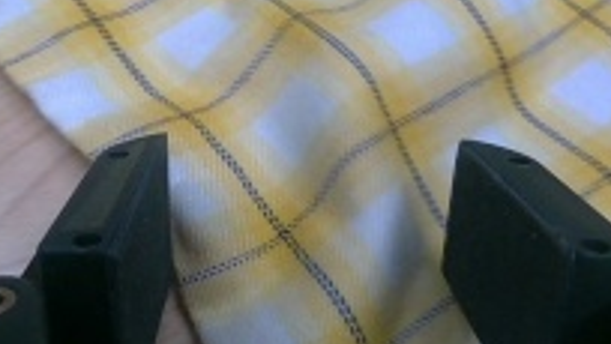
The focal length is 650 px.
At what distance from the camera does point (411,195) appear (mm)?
133

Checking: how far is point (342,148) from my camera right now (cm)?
13.3

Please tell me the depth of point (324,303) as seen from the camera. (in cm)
11.8

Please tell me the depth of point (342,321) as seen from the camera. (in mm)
117

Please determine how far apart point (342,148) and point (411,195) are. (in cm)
1.7

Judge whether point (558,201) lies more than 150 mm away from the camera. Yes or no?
no

